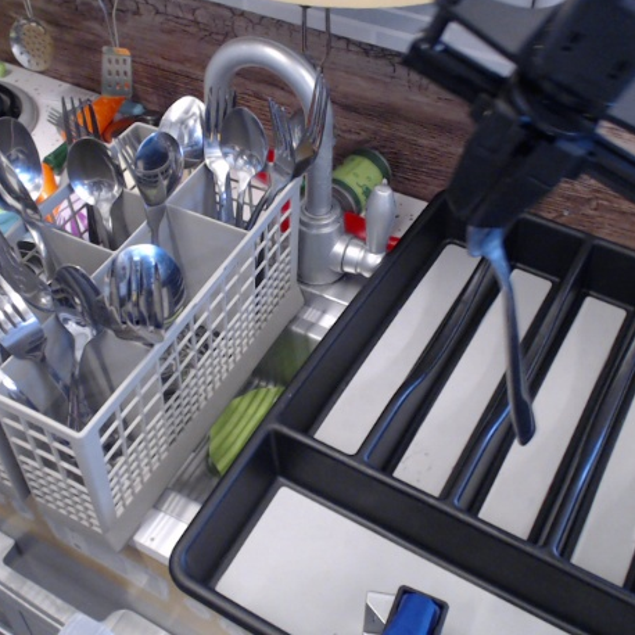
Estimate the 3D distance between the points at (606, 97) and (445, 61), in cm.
5.3
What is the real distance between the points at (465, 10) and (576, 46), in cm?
3.7
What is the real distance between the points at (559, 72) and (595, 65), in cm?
1.1
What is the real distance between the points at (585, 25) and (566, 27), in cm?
0.6
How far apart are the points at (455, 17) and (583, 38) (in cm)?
4.0
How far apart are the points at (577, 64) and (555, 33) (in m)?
0.011
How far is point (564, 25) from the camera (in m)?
0.246
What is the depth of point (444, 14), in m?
0.268
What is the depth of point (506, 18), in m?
0.268
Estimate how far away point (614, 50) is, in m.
0.245
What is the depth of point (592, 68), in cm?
25.1
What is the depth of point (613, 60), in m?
0.247
